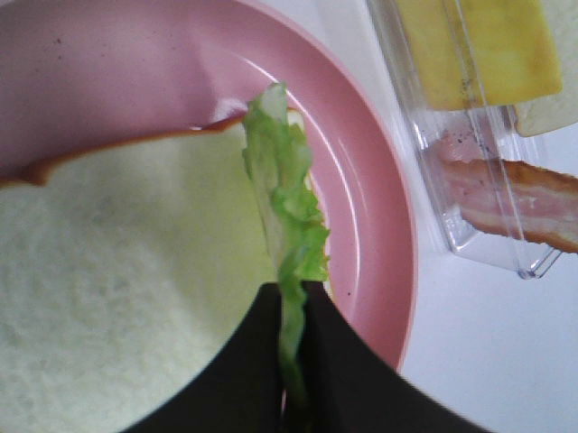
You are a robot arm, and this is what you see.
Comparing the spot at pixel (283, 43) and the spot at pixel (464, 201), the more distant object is the spot at pixel (464, 201).
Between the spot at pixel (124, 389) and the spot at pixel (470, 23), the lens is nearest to the spot at pixel (124, 389).
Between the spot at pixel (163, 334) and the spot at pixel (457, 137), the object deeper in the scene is the spot at pixel (457, 137).
